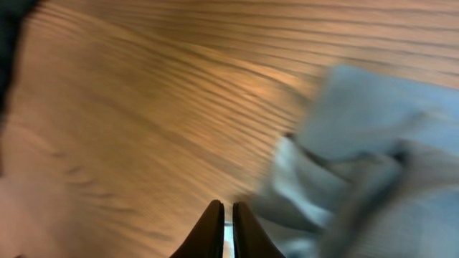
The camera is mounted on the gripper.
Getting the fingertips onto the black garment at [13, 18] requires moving 0.259 m left, 0.076 m up and 0.234 m forward.
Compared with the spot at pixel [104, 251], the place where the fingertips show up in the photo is higher.
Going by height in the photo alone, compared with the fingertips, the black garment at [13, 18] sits higher.
